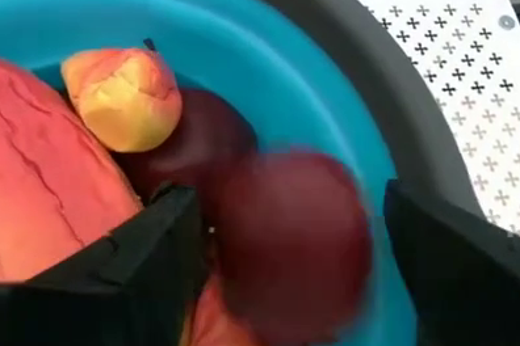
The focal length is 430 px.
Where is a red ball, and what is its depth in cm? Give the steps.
Pixel: (293, 235)
Endpoints: (220, 258), (369, 237)
Size in the image = √((369 − 220)² + (258 − 237)²) = 150 px
Real size ≈ 3.8 cm
Depth = focal length × real size / size in the image = 430 × 3.8 / 150 = 10.9 cm
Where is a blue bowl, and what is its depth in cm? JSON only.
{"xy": [264, 33], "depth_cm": 13.6}
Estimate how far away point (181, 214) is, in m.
0.086
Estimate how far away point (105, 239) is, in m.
0.074
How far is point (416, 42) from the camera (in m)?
0.215
